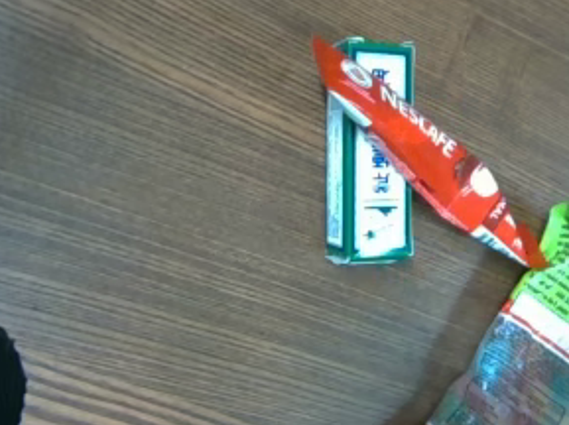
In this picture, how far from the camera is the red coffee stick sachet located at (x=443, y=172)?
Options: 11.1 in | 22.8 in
11.1 in
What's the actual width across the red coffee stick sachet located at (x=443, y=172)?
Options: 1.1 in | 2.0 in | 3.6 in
1.1 in
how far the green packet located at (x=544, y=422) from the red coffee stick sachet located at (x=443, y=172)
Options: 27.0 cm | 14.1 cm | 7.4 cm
14.1 cm
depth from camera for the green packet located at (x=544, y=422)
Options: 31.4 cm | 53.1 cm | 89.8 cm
31.4 cm
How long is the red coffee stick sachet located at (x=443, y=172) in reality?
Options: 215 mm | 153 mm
153 mm
